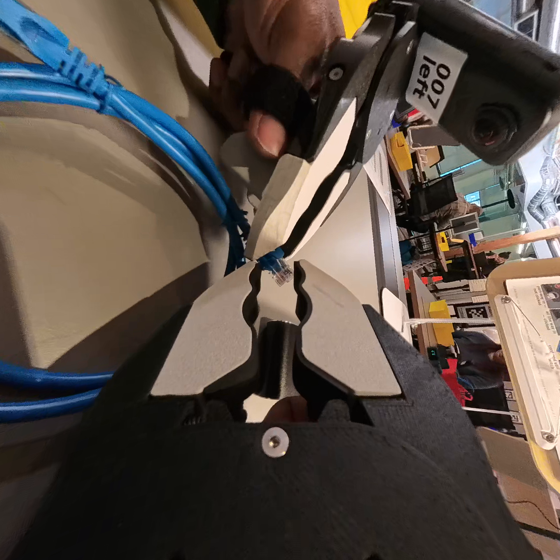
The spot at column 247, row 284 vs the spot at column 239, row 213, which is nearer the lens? the spot at column 247, row 284
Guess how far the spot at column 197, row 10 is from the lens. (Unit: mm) 189 millimetres
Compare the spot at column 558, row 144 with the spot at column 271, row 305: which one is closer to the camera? the spot at column 271, row 305
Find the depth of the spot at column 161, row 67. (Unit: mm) 153 millimetres
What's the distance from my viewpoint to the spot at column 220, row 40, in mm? 159 millimetres
